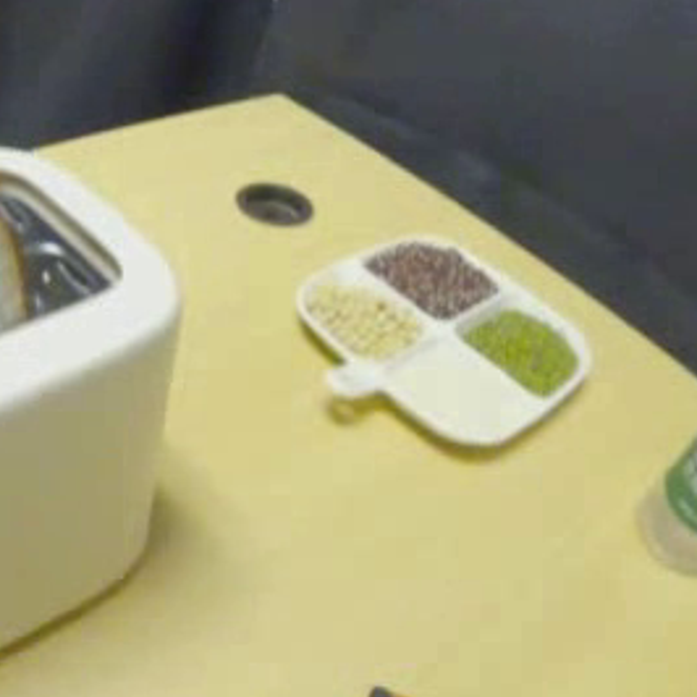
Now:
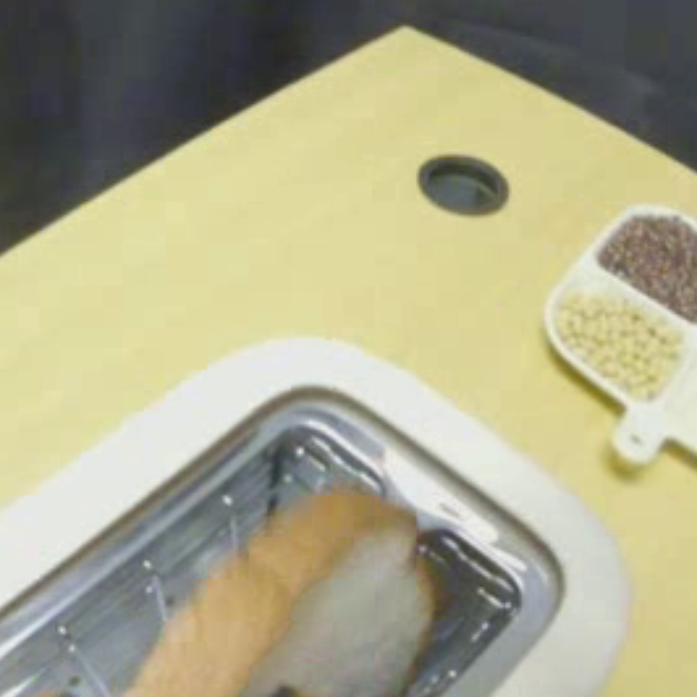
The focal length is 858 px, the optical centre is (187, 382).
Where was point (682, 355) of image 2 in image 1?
[416, 338]
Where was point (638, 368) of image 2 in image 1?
[369, 339]
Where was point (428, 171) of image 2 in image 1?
[248, 192]
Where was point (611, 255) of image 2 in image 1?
[378, 263]
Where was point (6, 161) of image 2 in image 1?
out of view
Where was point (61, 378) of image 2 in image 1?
out of view
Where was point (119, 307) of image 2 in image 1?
out of view
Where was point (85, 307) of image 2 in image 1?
out of view
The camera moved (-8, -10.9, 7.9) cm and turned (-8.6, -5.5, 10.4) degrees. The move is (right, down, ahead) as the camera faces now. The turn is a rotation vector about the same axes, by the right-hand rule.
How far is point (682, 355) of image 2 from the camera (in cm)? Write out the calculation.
Match in image 1: (416, 338)
Lens distortion: too large to triangulate
Estimated depth ≈ 36.6 cm
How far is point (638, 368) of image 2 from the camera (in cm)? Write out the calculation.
Match in image 1: (369, 339)
Lens distortion: too large to triangulate
Estimated depth ≈ 36.2 cm
